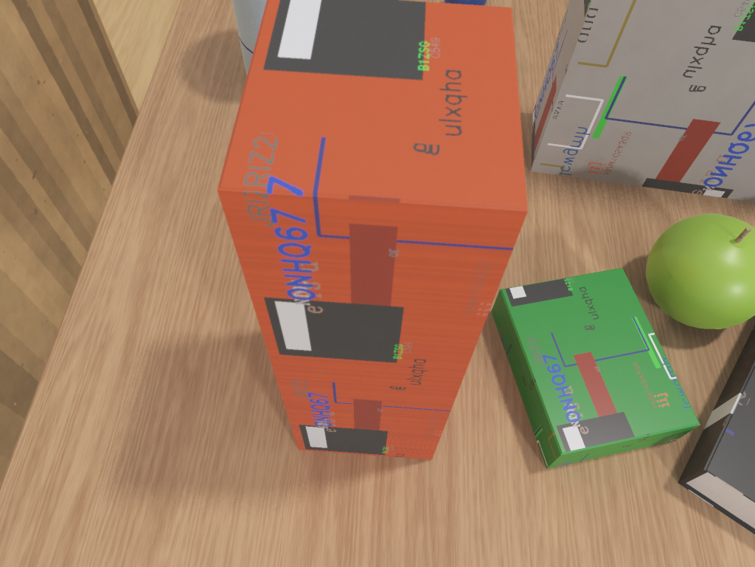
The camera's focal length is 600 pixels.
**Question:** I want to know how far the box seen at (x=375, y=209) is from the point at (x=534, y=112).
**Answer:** The estimated distance from the point at (x=534, y=112) to the box seen at (x=375, y=209) is 324 mm.

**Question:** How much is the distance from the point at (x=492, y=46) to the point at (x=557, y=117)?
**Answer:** The estimated distance from the point at (x=557, y=117) to the point at (x=492, y=46) is 218 mm.

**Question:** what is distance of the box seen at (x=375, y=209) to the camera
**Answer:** From where the picture was taken, the box seen at (x=375, y=209) is about 130 mm away.

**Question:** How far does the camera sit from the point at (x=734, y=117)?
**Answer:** The camera depth at the point at (x=734, y=117) is 335 mm.

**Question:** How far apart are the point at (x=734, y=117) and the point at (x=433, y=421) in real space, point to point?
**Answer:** Measured in 3D, the distance from the point at (x=734, y=117) to the point at (x=433, y=421) is 245 mm.

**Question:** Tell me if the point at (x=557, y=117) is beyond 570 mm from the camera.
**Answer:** no

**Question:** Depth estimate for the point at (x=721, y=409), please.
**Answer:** Relative to the camera, the point at (x=721, y=409) sits at a depth of 302 mm.

